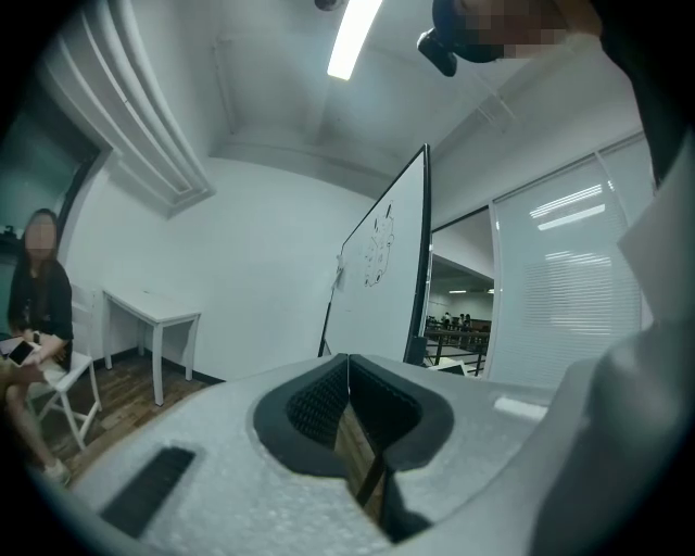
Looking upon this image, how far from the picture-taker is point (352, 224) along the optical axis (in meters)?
1.882

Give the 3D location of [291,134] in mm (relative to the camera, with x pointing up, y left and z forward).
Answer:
(2090, 829, 1899)

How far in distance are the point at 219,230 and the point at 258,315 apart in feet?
3.296

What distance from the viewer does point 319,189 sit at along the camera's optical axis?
1.833 metres

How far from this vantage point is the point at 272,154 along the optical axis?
5.906 feet

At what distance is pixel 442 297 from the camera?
2409 mm

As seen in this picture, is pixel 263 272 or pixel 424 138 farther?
pixel 424 138

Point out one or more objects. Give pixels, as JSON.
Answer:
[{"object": "whiteboard", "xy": [380, 273]}]

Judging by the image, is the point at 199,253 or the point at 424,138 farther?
the point at 424,138

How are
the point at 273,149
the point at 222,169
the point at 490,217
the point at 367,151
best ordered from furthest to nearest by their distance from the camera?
the point at 367,151, the point at 273,149, the point at 222,169, the point at 490,217

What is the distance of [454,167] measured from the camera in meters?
1.853

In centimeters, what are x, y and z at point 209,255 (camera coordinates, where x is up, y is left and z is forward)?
(20.9, 144.9, 140.7)

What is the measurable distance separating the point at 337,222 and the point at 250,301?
1.270 m

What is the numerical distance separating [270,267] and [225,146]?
1994 mm

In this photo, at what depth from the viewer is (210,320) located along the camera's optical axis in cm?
135.0

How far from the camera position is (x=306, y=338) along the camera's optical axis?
1.602m

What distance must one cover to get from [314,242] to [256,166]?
1246 mm

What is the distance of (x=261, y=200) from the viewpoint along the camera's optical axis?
5.322 ft
